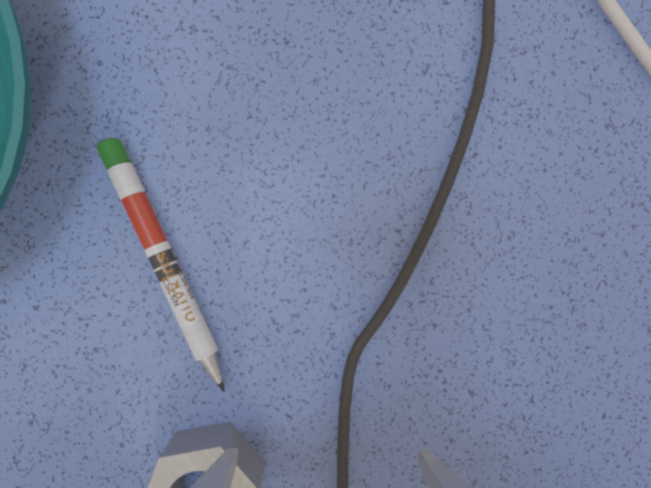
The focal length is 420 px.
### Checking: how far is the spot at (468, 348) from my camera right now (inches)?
6.9 inches.

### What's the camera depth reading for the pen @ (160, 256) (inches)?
6.3 inches.

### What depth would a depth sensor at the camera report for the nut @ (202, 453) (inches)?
6.0 inches.

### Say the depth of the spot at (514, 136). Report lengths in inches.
6.8 inches.

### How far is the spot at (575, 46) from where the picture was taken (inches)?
6.8 inches.

